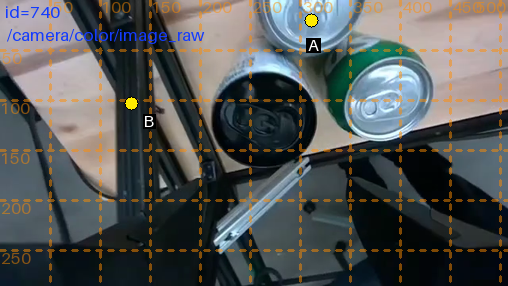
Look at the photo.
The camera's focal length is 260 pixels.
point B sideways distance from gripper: Left: 10.1 cm
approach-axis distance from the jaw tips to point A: 6.3 cm
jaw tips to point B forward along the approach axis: 8.9 cm
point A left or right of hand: Right
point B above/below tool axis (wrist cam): Up: 2.0 cm
